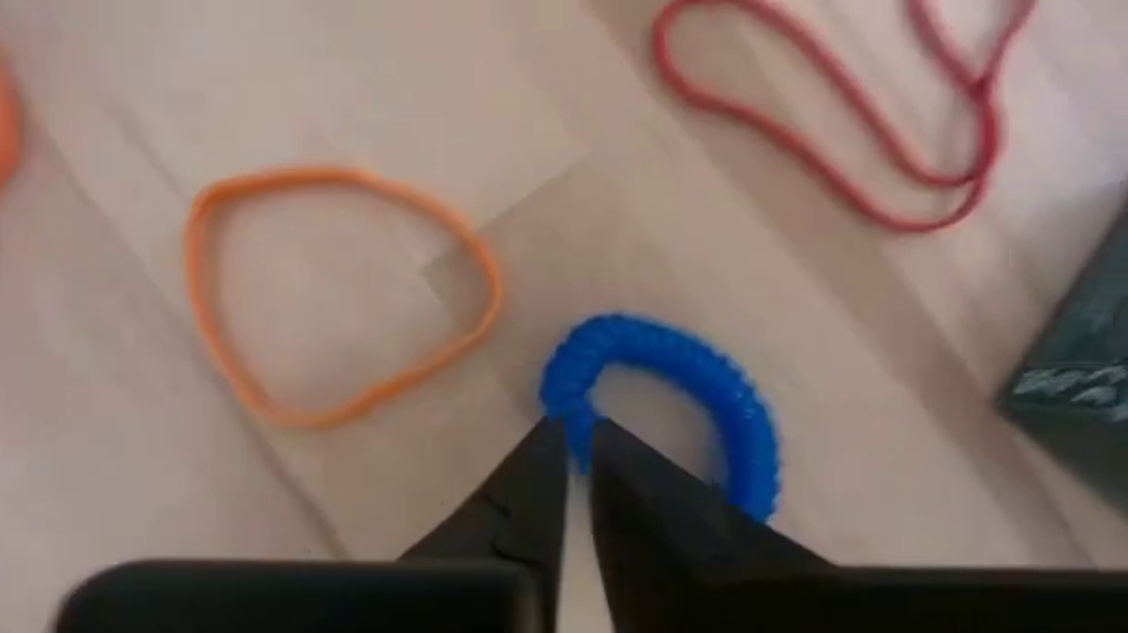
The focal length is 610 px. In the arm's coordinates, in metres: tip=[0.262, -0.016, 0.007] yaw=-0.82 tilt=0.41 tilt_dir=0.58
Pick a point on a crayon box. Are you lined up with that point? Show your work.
Crayon box: at (1082, 364)
Going straight down, the gripper lands at: (570, 430)
Offset right in the image ~ 0.111 m
Offset up in the image ~ 0.014 m
Image right, in the arm's axes = (cos(yaw), sin(yaw)) = (cos(-0.82), sin(-0.82)) = (0.682, -0.731)
Image up, in the arm's axes = (-sin(yaw), cos(yaw)) = (0.731, 0.682)
Move = offset right * image right + offset up * image up = 0.111 * (0.682, -0.731) + 0.014 * (0.731, 0.682) = (0.086, -0.072) m
Goal = tip + move = (0.262, -0.016) + (0.086, -0.072) = (0.348, -0.088) m
Length of the move = sqrt(0.086**2 + (-0.072)**2) = 0.112 m
Lined up (within 0.02 m)? 0.112 >= 0.02, so no
